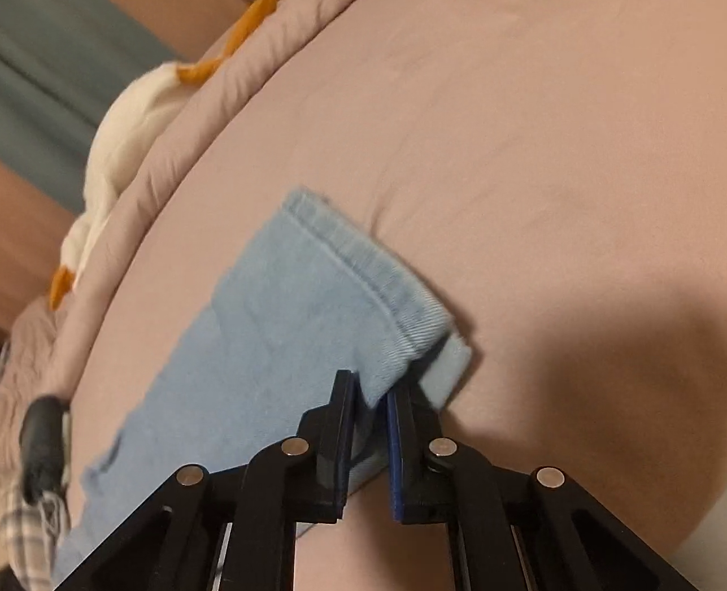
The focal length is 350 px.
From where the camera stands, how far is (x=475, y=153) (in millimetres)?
152

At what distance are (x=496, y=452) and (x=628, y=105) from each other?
16.0 cm

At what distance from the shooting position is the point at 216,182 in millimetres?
353

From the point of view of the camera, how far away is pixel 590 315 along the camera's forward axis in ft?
0.323

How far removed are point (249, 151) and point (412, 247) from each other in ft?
0.853

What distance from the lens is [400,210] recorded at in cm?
16.7

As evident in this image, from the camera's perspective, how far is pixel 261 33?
1.391 feet

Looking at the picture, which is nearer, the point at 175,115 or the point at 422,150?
the point at 422,150

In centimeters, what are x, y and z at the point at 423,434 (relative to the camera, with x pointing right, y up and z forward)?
(1.6, -3.8, 8.9)

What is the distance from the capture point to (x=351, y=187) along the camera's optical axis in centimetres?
19.7

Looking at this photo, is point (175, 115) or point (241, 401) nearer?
point (241, 401)

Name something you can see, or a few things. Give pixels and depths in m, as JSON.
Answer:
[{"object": "bed", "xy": [578, 130], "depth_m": 0.122}]

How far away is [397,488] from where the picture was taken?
0.235 ft

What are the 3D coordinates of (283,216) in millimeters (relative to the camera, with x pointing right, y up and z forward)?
(-50, 48, 207)

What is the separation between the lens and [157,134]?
0.547 m

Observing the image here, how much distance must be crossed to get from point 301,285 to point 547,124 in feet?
0.476

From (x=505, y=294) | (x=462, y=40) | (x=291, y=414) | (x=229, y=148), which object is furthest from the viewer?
(x=229, y=148)

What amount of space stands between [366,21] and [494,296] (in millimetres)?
396
